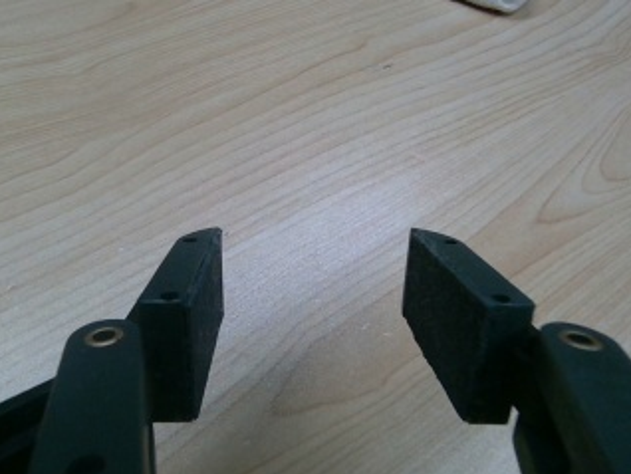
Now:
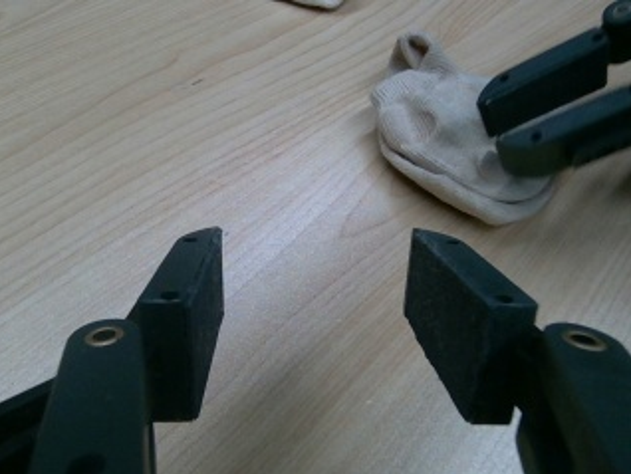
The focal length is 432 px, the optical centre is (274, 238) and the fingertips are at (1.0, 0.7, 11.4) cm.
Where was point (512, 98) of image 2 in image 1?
out of view
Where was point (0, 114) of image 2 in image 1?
[215, 73]
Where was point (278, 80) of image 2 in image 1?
[463, 73]
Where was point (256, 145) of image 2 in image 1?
[450, 129]
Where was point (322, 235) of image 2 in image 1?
[518, 218]
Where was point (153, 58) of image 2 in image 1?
[344, 40]
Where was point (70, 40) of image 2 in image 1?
[268, 16]
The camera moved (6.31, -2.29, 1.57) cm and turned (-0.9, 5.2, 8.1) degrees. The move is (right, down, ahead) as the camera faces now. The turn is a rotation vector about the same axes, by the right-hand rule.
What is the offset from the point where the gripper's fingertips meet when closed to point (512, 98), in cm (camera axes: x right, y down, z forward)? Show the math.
Match in image 1: out of view, so can't triangulate
Depth by eye ~ 15.9 cm
Right of the camera = (x - centre x) * depth / focal length = (512 - 274) * 15.9 / 432 = 8.8 cm
Down from the camera = (y - centre y) * depth / focal length = (98 - 238) * 15.9 / 432 = -5.2 cm
From the fingertips = (right, down, depth) - fingertips = (8.8, -5.2, 15.9) - (1.0, 0.7, 11.4) = (7.8, -5.9, 4.5) cm
Between the fingers? no
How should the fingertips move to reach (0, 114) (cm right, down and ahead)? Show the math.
Match in image 1: (215, 73)
Lens distortion: small
Corrected for the turn = (215, 73) rotated by (0.9, -5.2, -8.1) degrees = (150, 75)
Shift in x = 150 - 0 = 150 px
Pixels from centre = 150 - 274 = -124 px
Depth = (focal length * move right - pixels from centre * move ahead) / shift = (432 * 6.31 - (-124) * 1.57) / 150 = (2725.92 - (-194.68)) / 150 = 2920.6 / 150 = 19.5 cm
Right of the camera ~ -12.5 cm
Down from the camera ~ -5.7 cm
From the fingertips = (right, down, depth) - fingertips = (-12.5, -5.7, 19.5) - (1.0, 0.7, 11.4) = (-13.5, -6.4, 8.1) cm
Between the fingers? no
